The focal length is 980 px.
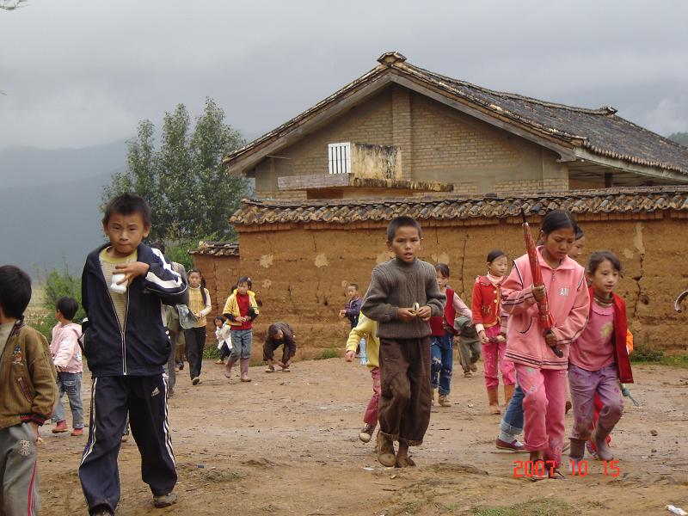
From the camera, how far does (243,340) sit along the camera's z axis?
1454 centimetres

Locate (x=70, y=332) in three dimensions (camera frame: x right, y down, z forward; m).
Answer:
(-2.76, 0.75, 9.88)

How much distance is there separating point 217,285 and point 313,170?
586cm

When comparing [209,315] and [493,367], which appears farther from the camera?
[209,315]

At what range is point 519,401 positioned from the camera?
762cm

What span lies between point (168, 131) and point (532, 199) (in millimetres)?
29626

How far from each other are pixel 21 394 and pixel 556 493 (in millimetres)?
3069

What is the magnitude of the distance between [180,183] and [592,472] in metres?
35.2

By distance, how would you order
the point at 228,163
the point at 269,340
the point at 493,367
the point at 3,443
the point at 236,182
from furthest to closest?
the point at 236,182, the point at 228,163, the point at 269,340, the point at 493,367, the point at 3,443

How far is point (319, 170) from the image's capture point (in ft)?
82.3

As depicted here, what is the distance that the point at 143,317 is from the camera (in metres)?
5.81

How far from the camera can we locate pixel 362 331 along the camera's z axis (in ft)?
24.7

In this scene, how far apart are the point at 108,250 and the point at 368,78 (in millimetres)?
17901

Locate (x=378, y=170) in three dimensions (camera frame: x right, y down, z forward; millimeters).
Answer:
(820, -2056, 23109)

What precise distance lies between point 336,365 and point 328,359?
786 millimetres

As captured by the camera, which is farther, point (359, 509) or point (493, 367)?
point (493, 367)

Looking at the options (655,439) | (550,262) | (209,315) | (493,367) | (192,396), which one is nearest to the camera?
(550,262)

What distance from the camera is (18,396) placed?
17.6ft

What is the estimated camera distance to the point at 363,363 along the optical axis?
48.6 feet

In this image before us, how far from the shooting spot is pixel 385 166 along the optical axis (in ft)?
76.7

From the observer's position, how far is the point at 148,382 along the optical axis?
5.87m

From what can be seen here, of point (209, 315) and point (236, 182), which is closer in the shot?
point (209, 315)

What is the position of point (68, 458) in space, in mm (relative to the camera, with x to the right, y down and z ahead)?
(-2318, 1689, 8250)
